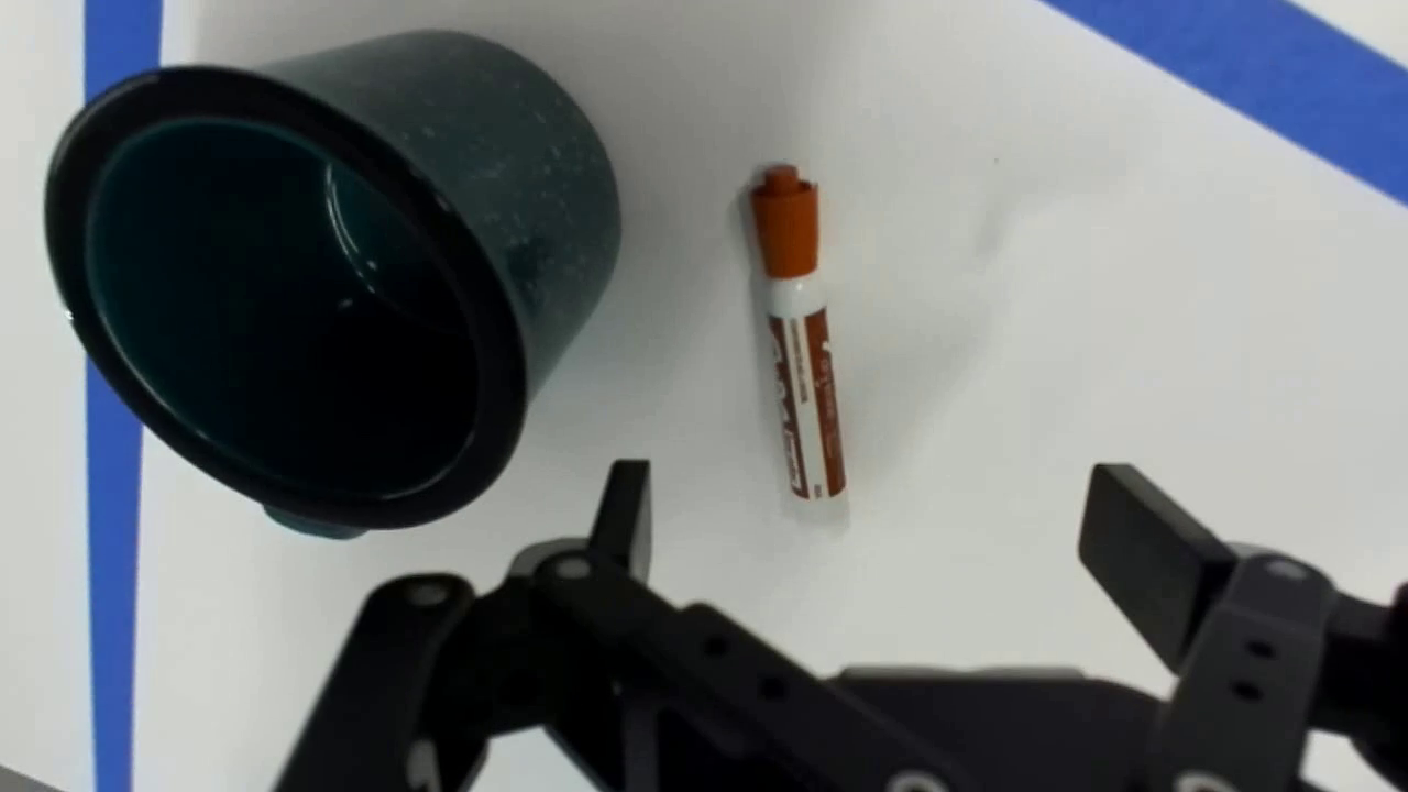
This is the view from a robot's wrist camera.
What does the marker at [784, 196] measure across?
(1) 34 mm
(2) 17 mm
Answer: (2)
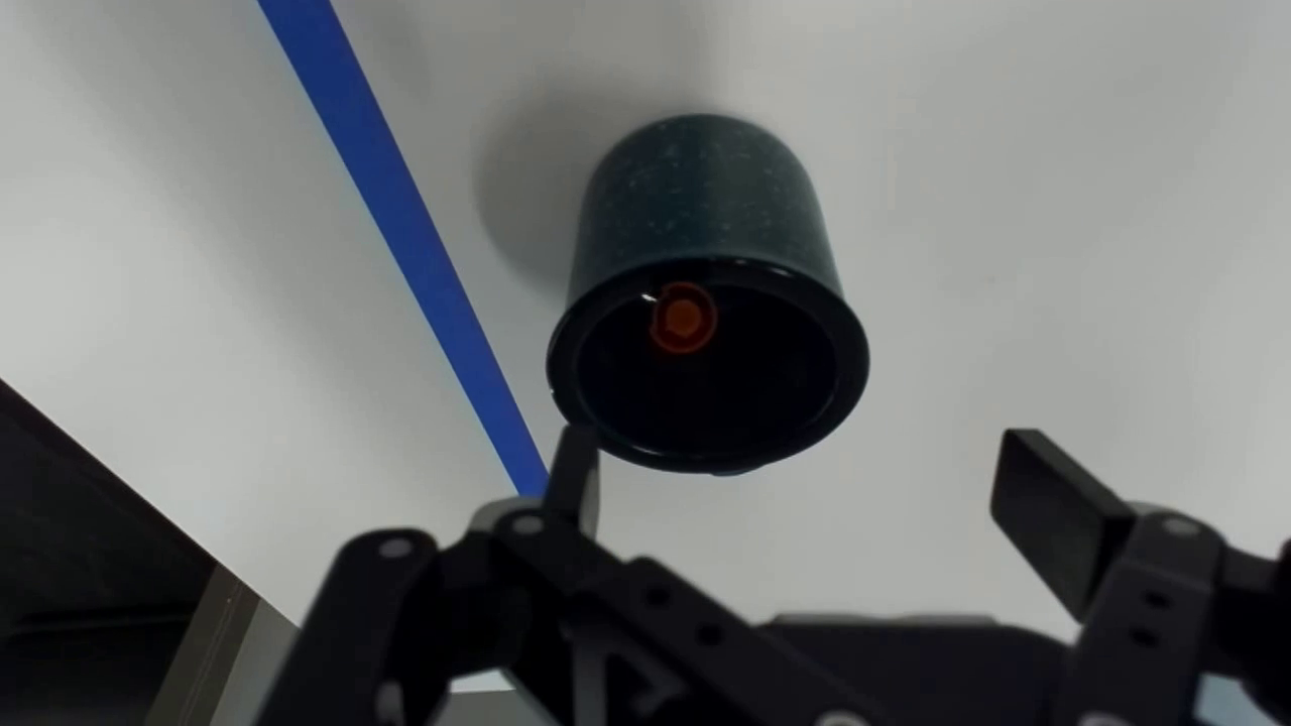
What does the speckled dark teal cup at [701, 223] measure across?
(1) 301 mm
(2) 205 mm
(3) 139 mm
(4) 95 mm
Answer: (4)
